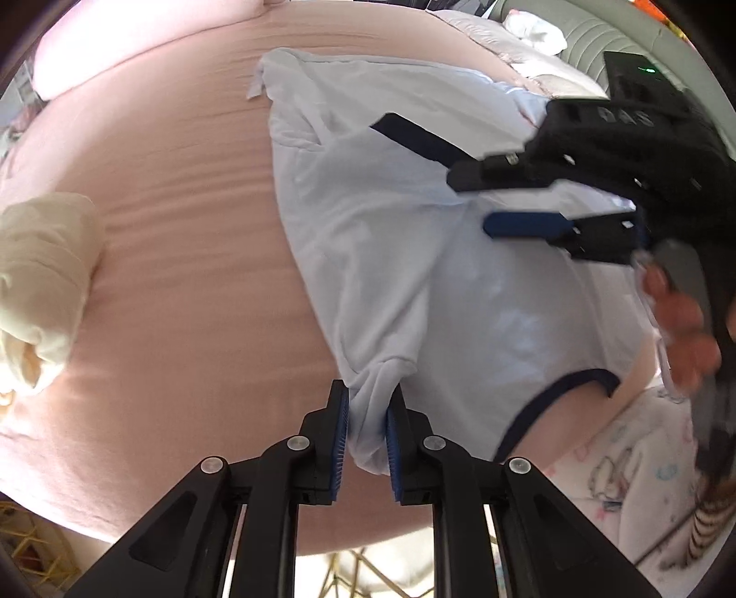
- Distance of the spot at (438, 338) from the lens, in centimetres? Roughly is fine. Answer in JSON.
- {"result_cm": 14}
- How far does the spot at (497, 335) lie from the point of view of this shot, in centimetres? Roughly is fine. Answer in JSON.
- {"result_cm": 15}
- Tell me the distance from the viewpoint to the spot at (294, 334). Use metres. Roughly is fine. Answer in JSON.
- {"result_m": 0.16}
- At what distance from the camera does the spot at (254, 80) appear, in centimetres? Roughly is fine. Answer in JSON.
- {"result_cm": 24}
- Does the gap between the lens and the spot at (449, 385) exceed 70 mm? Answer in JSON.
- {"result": true}
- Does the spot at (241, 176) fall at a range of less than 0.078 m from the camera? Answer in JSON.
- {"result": false}
